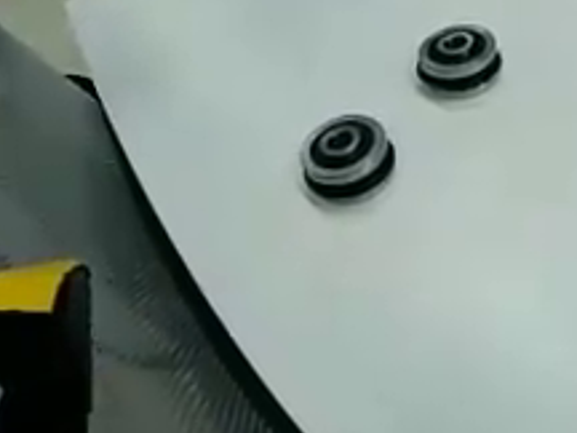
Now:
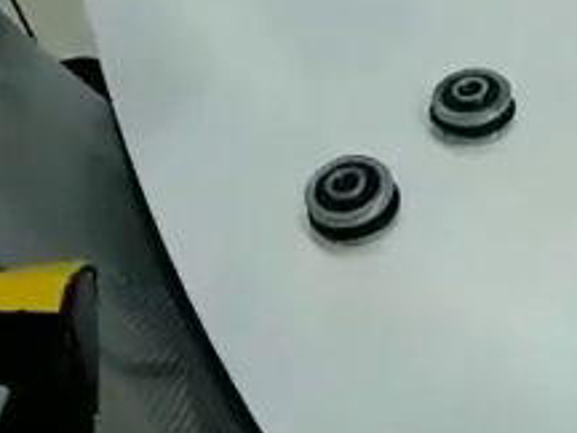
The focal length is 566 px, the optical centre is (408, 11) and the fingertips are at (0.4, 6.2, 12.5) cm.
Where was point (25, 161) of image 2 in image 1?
[16, 151]
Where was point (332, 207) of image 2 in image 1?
[327, 164]
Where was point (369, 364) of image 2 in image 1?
[376, 319]
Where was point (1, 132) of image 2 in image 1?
out of view
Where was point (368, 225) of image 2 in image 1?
[363, 182]
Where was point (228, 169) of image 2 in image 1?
[220, 143]
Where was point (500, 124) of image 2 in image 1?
[487, 75]
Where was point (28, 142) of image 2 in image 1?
[18, 133]
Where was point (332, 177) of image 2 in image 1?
[327, 136]
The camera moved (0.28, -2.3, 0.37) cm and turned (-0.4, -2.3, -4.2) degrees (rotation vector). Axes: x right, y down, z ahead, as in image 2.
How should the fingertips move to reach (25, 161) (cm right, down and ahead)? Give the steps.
Same point in image 1: (16, 151)
Lens distortion: too large to triangulate
Estimated depth: about 25.2 cm
Right of the camera: about -21.2 cm
Down from the camera: about 8.3 cm
Offset = (right, down, depth) - fingertips = (-21.2, 8.3, 25.2) - (0.4, 6.2, 12.5) = (-21.6, 2.1, 12.7) cm
Between the fingers? no
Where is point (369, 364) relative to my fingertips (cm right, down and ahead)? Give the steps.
Same point in image 1: (376, 319)
Lens distortion: too large to triangulate
Estimated depth: about 18.6 cm
Right of the camera: about -1.5 cm
Down from the camera: about 13.5 cm
Offset = (right, down, depth) - fingertips = (-1.5, 13.5, 18.6) - (0.4, 6.2, 12.5) = (-1.9, 7.3, 6.1) cm
Between the fingers? no
